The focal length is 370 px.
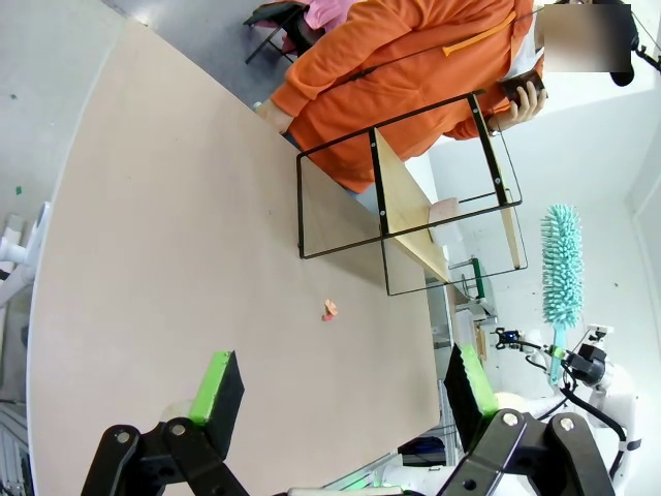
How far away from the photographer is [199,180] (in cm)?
44.0

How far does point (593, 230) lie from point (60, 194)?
4060 millimetres

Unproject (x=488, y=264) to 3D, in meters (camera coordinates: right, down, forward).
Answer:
(1.542, -0.018, 3.612)

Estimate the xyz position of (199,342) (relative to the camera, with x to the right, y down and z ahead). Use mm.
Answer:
(-152, 85, 386)

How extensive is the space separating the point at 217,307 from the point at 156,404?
0.14 metres

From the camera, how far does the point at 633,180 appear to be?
2747mm

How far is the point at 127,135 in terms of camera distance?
13.66 inches

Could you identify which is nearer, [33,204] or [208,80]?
[208,80]

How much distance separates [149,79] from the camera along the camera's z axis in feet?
1.26

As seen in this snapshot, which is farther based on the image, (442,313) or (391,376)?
(442,313)

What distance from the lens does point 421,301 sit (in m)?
1.25

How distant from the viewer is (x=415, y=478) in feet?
3.18

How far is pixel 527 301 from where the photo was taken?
337.4 cm

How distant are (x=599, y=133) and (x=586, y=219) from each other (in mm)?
1133

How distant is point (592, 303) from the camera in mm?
2972

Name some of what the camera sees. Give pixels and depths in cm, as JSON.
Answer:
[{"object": "shelf", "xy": [412, 212], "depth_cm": 67.1}]

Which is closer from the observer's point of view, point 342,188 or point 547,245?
point 547,245

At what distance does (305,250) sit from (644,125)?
3.21 meters
